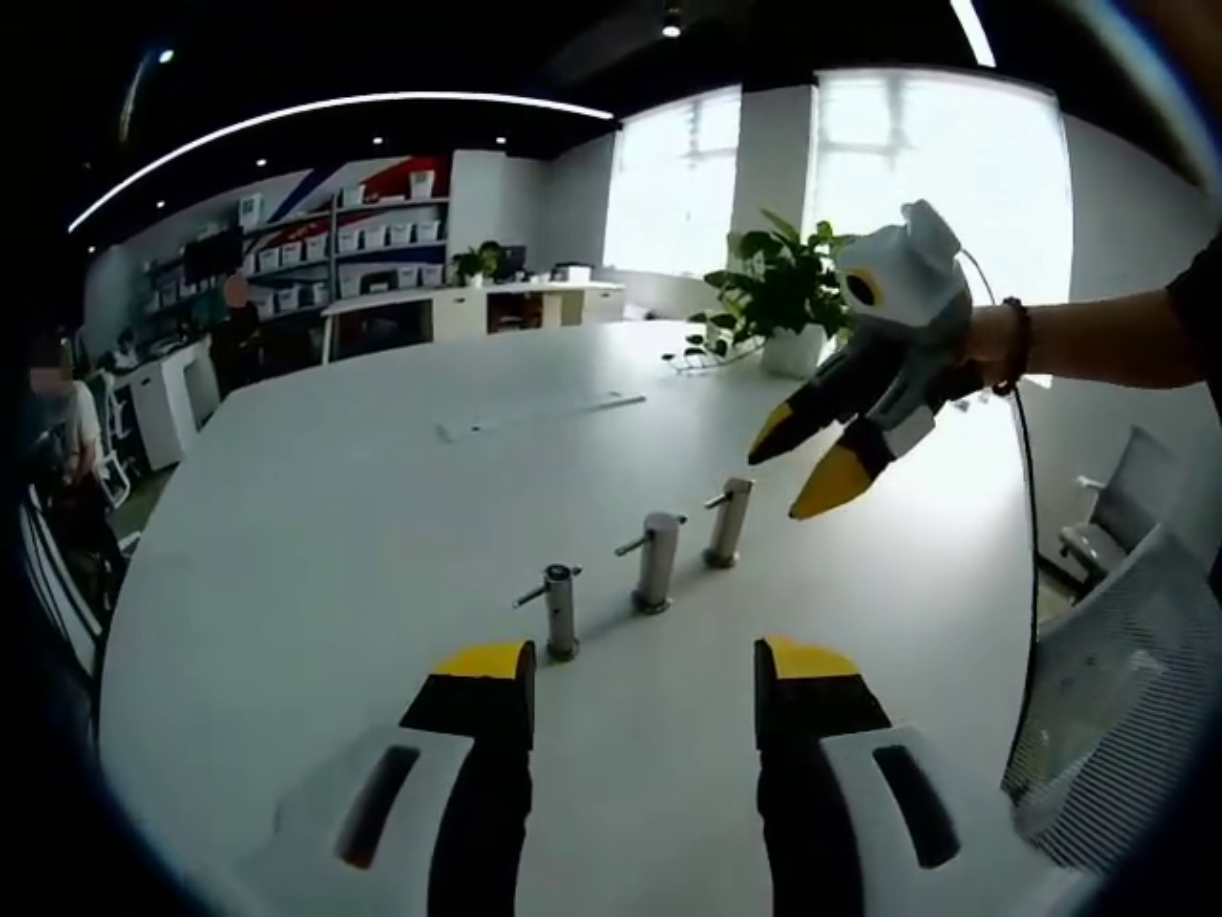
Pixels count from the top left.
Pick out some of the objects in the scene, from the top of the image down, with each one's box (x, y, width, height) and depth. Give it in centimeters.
1. white storage bin: [409, 170, 26, 31]; 353.3 cm
2. green potted plant: [685, 210, 167, 168]; 72.5 cm
3. white storage bin: [361, 225, 25, 25]; 345.3 cm
4. green potted plant: [453, 241, 49, 46]; 281.6 cm
5. white storage bin: [397, 264, 23, 26]; 393.9 cm
6. white storage bin: [420, 264, 25, 24]; 411.2 cm
7. white desk: [323, 281, 301, 82]; 244.3 cm
8. metal cylinder with pin: [703, 478, 51, 91]; 28.6 cm
9. metal cylinder with pin: [615, 512, 72, 103]; 21.9 cm
10. metal cylinder with pin: [514, 564, 68, 97]; 17.9 cm

